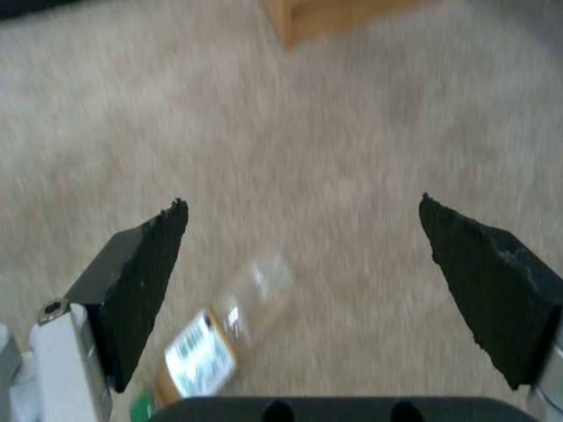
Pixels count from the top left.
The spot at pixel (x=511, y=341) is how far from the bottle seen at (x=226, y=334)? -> 20.7 cm
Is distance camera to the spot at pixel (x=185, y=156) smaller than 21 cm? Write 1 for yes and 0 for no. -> 0
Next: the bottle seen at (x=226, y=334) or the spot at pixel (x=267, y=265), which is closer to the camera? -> The bottle seen at (x=226, y=334)
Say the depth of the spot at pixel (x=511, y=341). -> 8.1 cm
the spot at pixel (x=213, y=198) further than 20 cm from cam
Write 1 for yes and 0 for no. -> 1
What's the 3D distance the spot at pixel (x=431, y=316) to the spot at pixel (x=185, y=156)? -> 33.9 cm
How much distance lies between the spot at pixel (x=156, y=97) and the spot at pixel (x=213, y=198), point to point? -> 19.6 cm
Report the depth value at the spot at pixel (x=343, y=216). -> 34.7 cm
